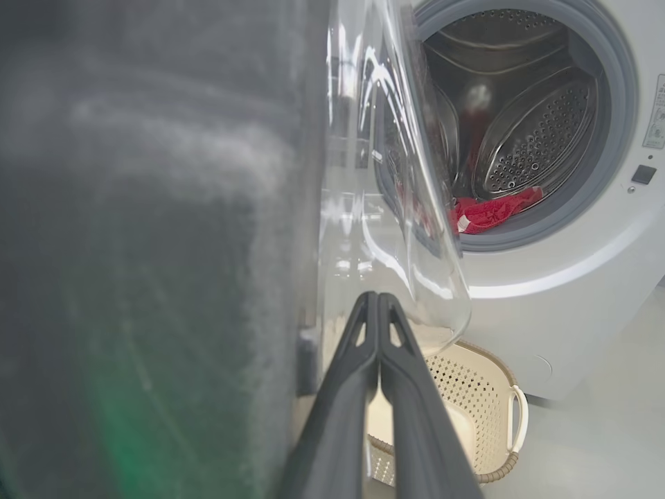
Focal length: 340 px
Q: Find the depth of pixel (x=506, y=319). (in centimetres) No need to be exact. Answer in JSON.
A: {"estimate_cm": 50}
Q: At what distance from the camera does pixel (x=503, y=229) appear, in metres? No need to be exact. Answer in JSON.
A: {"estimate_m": 0.47}
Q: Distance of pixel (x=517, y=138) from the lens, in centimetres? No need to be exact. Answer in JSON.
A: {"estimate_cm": 67}
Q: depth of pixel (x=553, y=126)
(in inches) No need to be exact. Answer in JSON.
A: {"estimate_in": 25}
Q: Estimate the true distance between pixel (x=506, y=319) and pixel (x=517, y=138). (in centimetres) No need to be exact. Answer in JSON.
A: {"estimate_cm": 40}
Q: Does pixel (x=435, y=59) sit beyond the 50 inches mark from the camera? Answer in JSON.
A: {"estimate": false}
